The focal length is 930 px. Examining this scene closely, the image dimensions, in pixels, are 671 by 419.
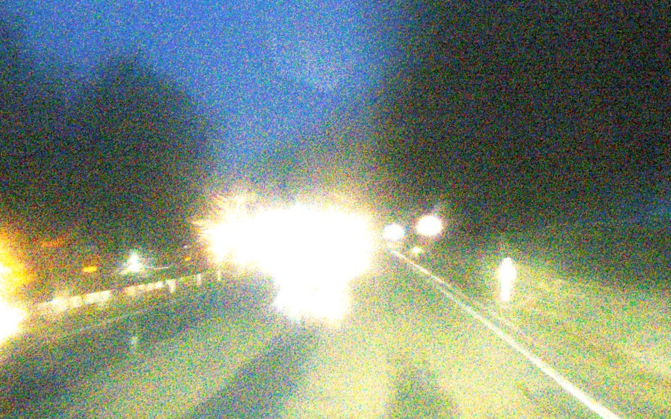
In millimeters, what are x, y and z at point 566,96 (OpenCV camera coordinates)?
(6743, -3175, 27022)

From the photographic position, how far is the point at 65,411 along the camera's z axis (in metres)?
8.18

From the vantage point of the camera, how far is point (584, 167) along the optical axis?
26.8m

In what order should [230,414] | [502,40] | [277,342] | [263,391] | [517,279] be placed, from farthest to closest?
[502,40], [517,279], [277,342], [263,391], [230,414]

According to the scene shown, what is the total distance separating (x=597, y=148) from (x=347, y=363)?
14.2 m

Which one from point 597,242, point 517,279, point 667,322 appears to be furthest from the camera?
point 517,279

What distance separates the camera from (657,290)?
36.2 ft

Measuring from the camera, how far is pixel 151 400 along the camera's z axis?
8938 millimetres

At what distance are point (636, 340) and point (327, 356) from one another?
3987 millimetres

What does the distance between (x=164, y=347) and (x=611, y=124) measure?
1384 cm

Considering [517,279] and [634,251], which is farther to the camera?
[517,279]

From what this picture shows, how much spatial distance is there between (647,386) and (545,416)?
125 centimetres

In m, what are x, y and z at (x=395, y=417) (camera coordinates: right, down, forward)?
(0.51, 1.71, 7.99)

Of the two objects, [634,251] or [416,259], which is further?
[416,259]

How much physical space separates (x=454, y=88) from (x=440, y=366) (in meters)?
25.4

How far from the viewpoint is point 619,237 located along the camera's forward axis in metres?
12.8

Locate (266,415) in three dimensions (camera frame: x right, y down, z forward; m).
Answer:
(-0.60, 1.71, 8.12)

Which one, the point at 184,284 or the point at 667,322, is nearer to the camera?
the point at 667,322

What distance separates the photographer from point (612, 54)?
851 inches

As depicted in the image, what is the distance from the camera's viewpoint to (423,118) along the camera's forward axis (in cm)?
5999

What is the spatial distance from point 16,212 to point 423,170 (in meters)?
29.7

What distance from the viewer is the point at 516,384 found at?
9.84 metres

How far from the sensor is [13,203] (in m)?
68.1
